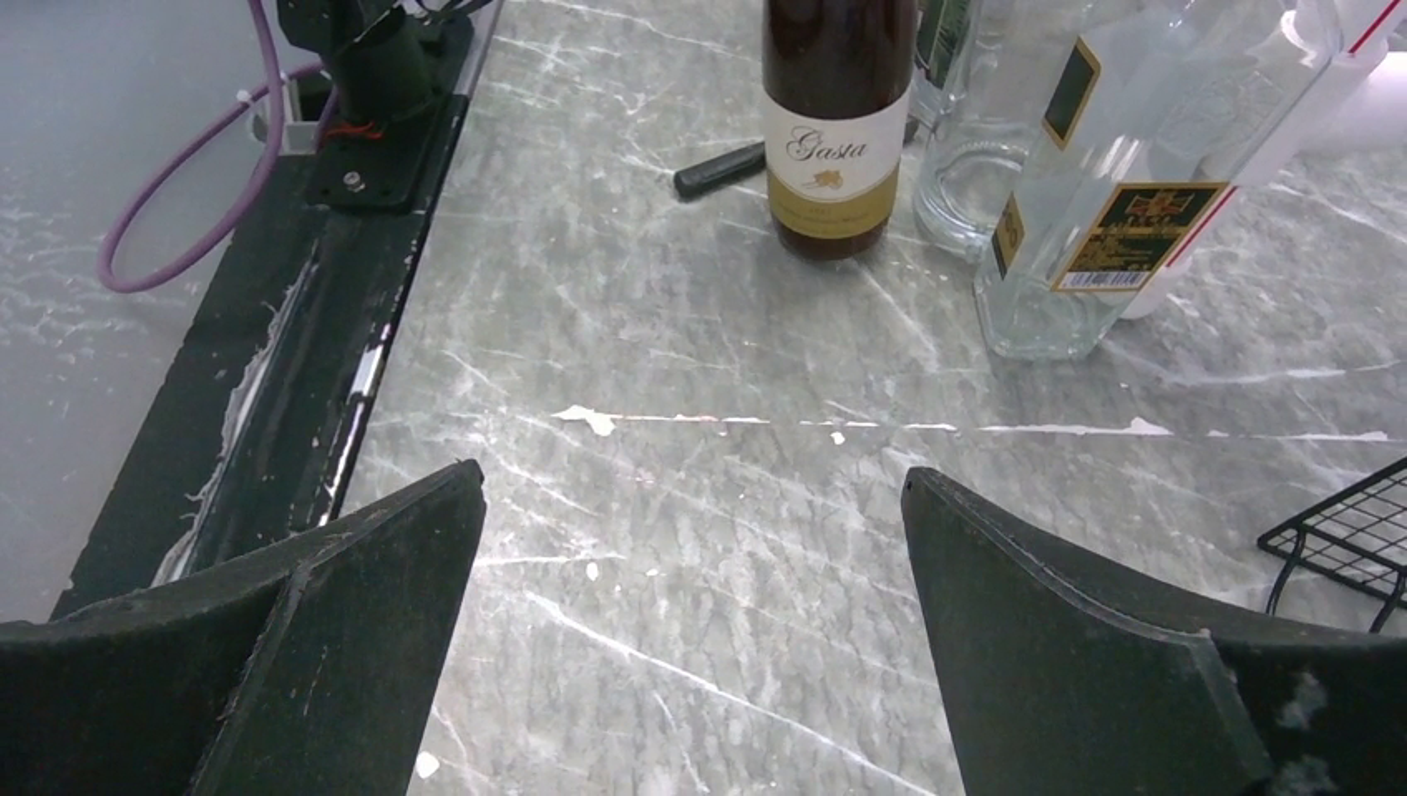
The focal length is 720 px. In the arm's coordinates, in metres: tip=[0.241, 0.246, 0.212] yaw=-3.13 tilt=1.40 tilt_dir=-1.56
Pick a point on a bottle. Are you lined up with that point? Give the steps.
Bottle: pixel (837, 42)
Spot straight below the gripper: (710, 663)
Offset right in the image ≈ 0.058 m
Offset up in the image ≈ 0.238 m
Image right, in the arm's axes = (cos(yaw), sin(yaw)) = (cos(-3.13), sin(-3.13)) = (-1.000, -0.012)
Image up, in the arm's axes = (-sin(yaw), cos(yaw)) = (0.012, -1.000)
Move = offset right × image right + offset up × image up = 0.058 × (-1.000, -0.012) + 0.238 × (0.012, -1.000) = (-0.055, -0.239) m
Target = tip + move = (0.241, 0.246) + (-0.055, -0.239) = (0.186, 0.007) m
Length of the move = √((-0.055)² + (-0.239)²) = 0.245 m
Lined up (within 0.02 m)? 0.245 ≥ 0.02, so no
